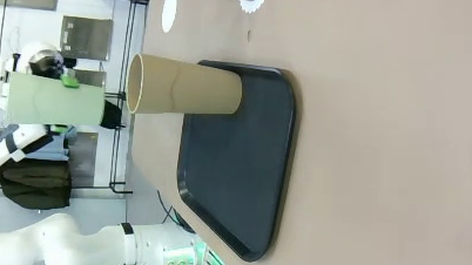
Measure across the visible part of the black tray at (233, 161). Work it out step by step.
True span: about 26.3 cm
Edges: (221, 237), (248, 66)
Span in the image = sqrt((248 - 221)^2 + (237 - 66)^2) = 173 px
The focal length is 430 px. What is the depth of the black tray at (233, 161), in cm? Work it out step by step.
Distance = focal length * true span / span in the image = 430 * 26.3 / 173 = 65.4 cm
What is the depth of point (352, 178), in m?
0.414
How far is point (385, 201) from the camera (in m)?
0.373
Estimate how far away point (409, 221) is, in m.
0.346
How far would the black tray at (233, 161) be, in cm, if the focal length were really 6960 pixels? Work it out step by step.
Distance = focal length * true span / span in the image = 6960 * 26.3 / 173 = 1058.1 cm
